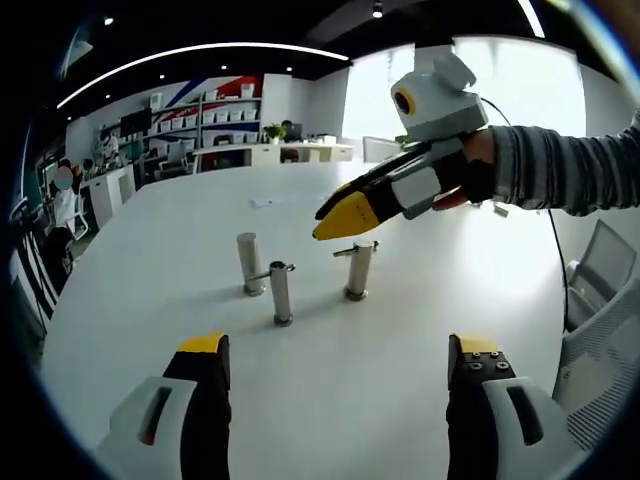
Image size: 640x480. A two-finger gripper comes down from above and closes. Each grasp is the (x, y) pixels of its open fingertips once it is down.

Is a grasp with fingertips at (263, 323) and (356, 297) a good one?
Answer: No

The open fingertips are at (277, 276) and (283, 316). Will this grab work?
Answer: Yes

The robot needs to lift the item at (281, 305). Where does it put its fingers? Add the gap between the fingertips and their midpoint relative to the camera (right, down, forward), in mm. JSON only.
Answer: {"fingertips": [[263, 312], [293, 278]], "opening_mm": 49, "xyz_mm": [-46, 41, 173]}

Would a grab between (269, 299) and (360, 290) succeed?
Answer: No

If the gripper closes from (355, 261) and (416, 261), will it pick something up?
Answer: No

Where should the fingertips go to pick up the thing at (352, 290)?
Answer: [[313, 270], [386, 271]]

